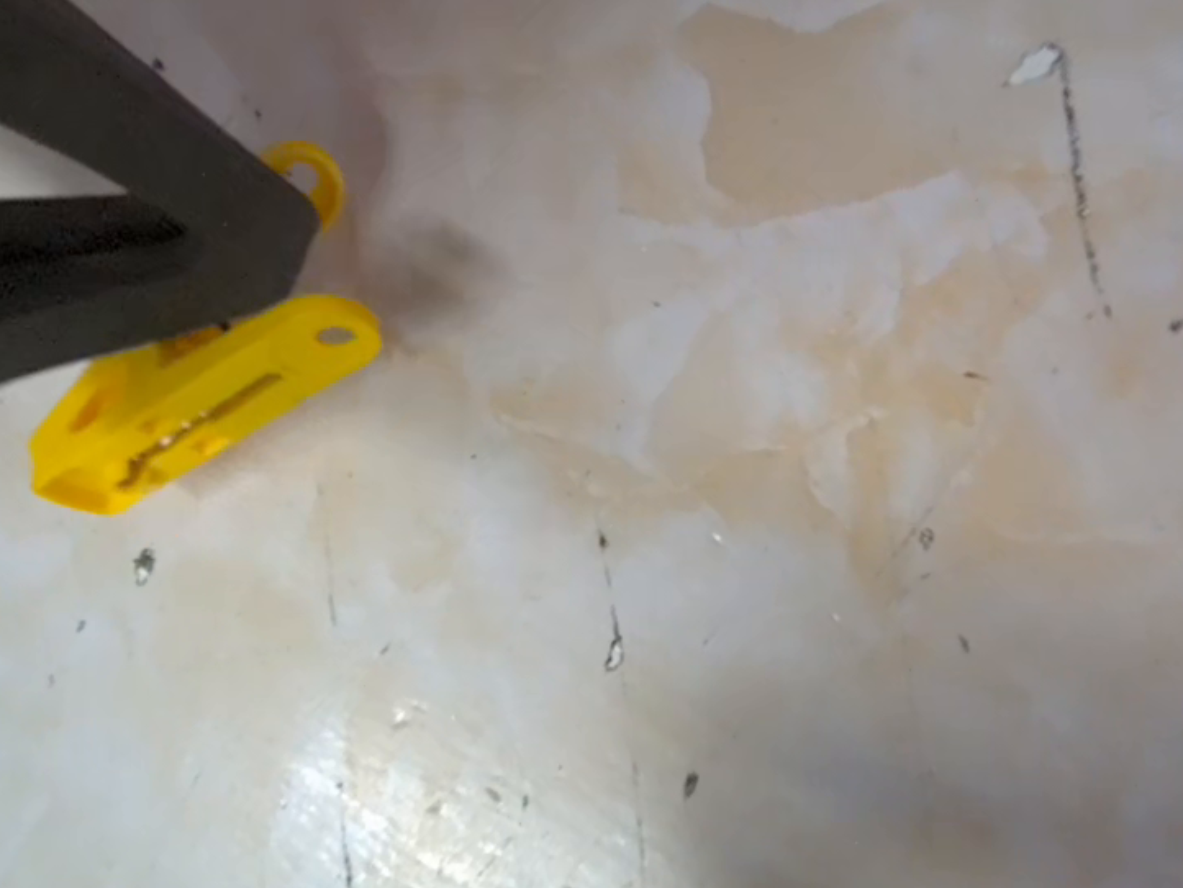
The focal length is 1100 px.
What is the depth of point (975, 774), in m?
0.139
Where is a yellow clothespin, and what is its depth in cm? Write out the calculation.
Pixel: (161, 408)
Edge pixels: (32, 481), (341, 299)
Size in pixels = √((341 − 32)² + (481 − 299)²) = 359 px
Real size ≈ 5.0 cm
Depth = focal length × real size ÷ size in pixels = 1100 × 5.0 ÷ 359 = 15.3 cm
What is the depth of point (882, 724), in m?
0.142
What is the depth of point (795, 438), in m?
0.149
